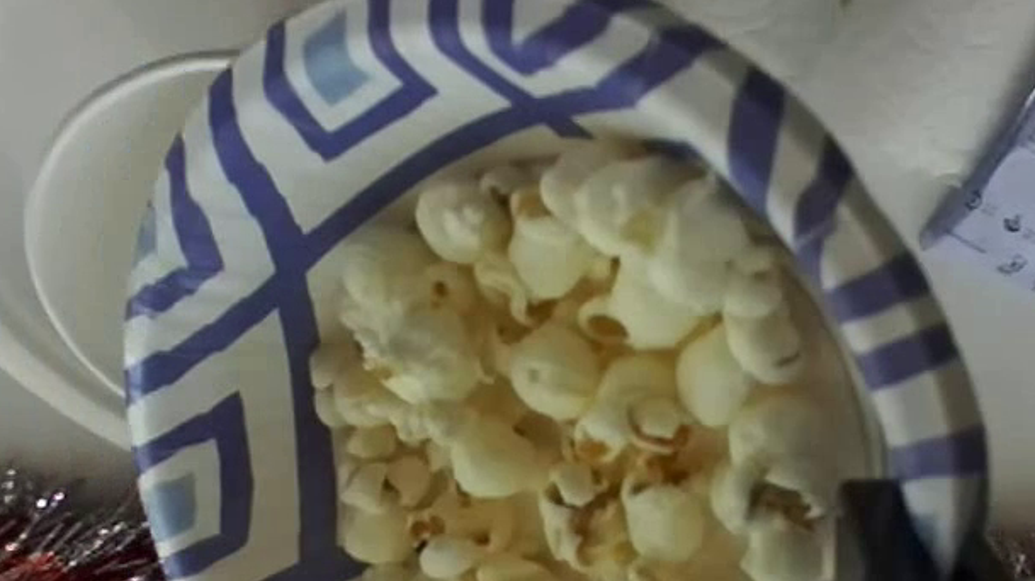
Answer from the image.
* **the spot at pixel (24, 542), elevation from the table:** 0.021 m
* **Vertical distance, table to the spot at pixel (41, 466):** 0.000 m
